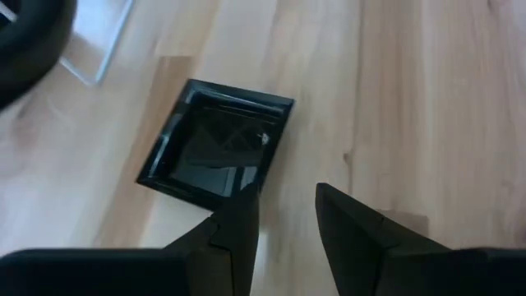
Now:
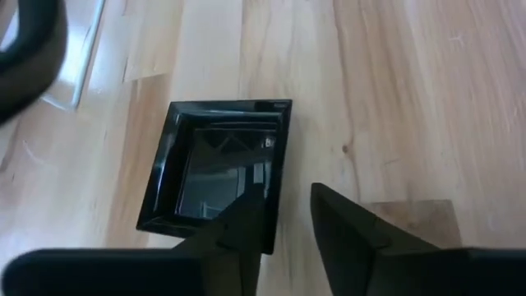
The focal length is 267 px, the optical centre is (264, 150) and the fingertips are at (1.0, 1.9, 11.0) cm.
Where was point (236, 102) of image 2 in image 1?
[248, 92]
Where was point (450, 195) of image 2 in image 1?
[428, 212]
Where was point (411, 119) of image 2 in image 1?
[408, 142]
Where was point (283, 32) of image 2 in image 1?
[309, 38]
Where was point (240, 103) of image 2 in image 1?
[251, 93]
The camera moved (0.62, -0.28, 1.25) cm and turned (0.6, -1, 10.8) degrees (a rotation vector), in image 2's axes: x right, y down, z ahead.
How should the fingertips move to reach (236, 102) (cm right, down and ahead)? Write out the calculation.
Match in image 1: (248, 92)
Lens distortion: small
Corrected for the turn = (248, 92) rotated by (-0.6, 1, -10.8) degrees = (242, 99)
Shift in x = 242 − 236 = 6 px, too small to triangulate
Depth ≈ 12.3 cm
Right of the camera = (x − centre x) × depth ÷ focal length = (236 − 264) × 12.3 ÷ 267 = -1.3 cm
Down from the camera = (y − centre y) × depth ÷ focal length = (102 − 150) × 12.3 ÷ 267 = -2.2 cm
Offset = (right, down, depth) − fingertips = (-1.3, -2.2, 12.3) − (1.0, 1.9, 11.0) = (-2.3, -4.1, 1.3) cm
Between the fingers? no
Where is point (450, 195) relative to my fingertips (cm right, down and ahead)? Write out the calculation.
Match in image 1: (428, 212)
Lens distortion: small
Corrected for the turn = (428, 212) rotated by (-0.6, 1, -10.8) degrees = (444, 183)
Shift in y = 183 − 195 = -12 px
Pixels from centre = 183 − 150 = 33 px
Depth = (focal length × move down − pixels from centre × move ahead) ÷ shift = (267 × (-0.28) − 33 × 1.25) ÷ (-12) = (-74.76 − 41.25) ÷ (-12) = -116.01 ÷ (-12) = 9.7 cm
Right of the camera = (x − centre x) × depth ÷ focal length = (450 − 264) × 9.7 ÷ 267 = 6.8 cm
Down from the camera = (y − centre y) × depth ÷ focal length = (195 − 150) × 9.7 ÷ 267 = 1.6 cm
Offset = (right, down, depth) − fingertips = (6.8, 1.6, 9.7) − (1.0, 1.9, 11.0) = (5.8, -0.3, -1.3) cm
Between the fingers? no
